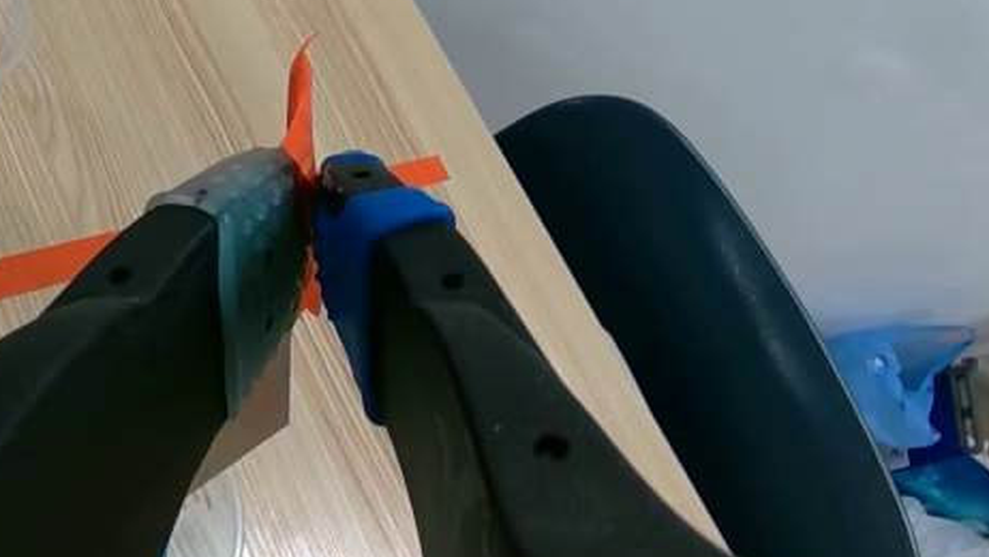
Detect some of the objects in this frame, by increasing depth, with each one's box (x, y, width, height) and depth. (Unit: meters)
1. orange tape strip: [390, 156, 60, 33], 0.568 m
2. blue plastic bag: [828, 326, 148, 124], 1.712 m

